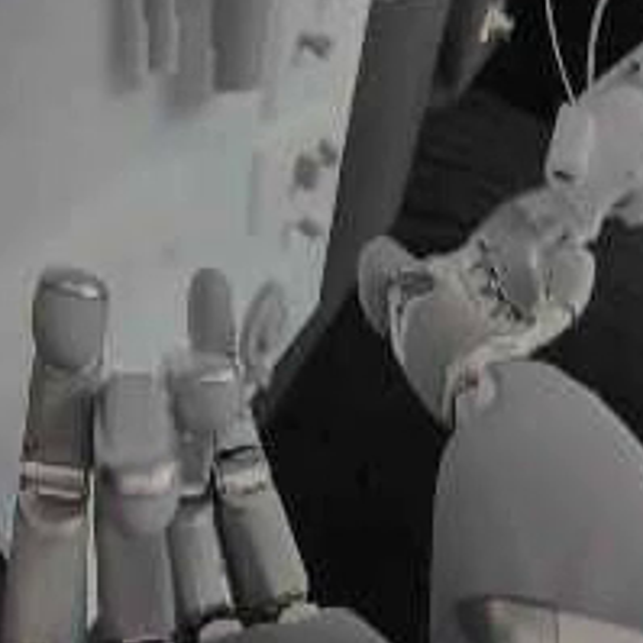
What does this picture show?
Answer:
A close-up, nearly colourless view of a jointed robotic hand in front of a pale, shiny panel and a dark background.
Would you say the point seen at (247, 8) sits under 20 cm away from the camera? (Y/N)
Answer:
Y.
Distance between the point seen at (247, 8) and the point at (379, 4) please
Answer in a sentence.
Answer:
The point at (379, 4) lies at a distance from the point seen at (247, 8) of about 27.1 cm.
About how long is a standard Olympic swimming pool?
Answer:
An Olympic swimming pool is 50 metres long.
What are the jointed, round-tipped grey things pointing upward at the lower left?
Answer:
Robotic fingers
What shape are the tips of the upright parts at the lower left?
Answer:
Rounded, like capsule ends
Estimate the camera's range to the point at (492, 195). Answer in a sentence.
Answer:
The point at (492, 195) has a depth from the camera of 164.2 cm.
